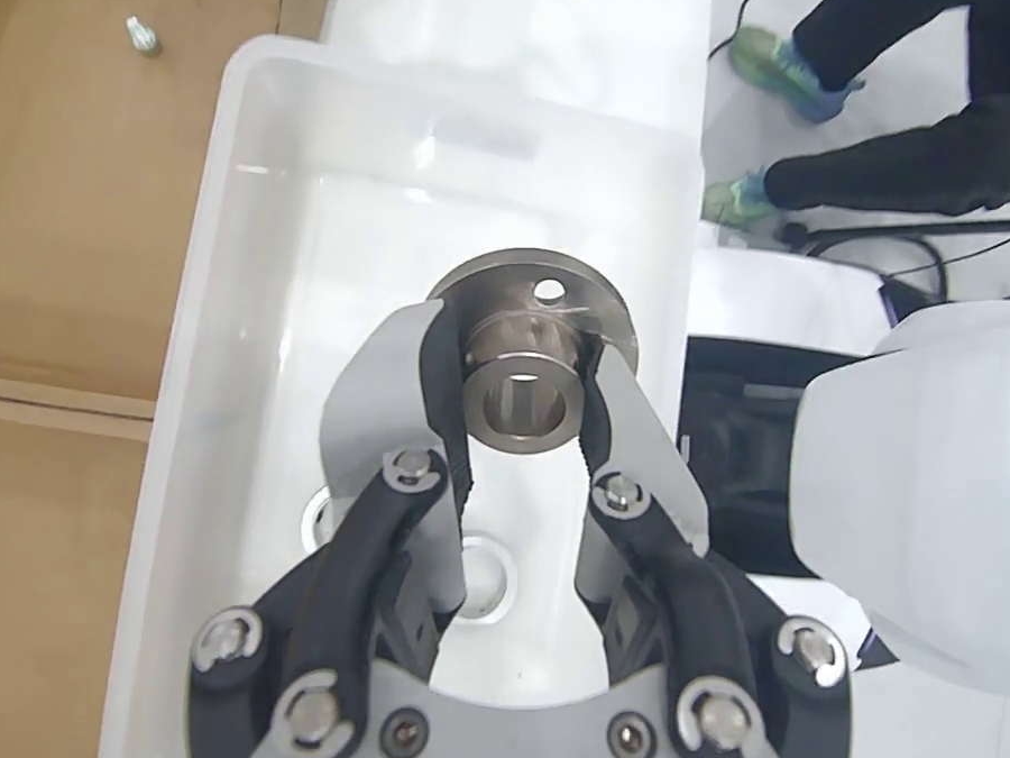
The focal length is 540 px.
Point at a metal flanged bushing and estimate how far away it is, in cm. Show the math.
Location: (532, 314)
Edges: (515, 249), (567, 440)
Apparent span = sqrt((567 - 515)**2 + (440 - 249)**2) = 198 px
Actual span ~ 4.7 cm
Depth = focal length * actual span / apparent span = 540 * 4.7 / 198 = 12.8 cm
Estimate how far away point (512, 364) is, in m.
0.118
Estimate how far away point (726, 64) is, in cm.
116.0
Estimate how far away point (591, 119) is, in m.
0.237
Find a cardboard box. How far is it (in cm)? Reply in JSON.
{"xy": [9, 170], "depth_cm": 26.6}
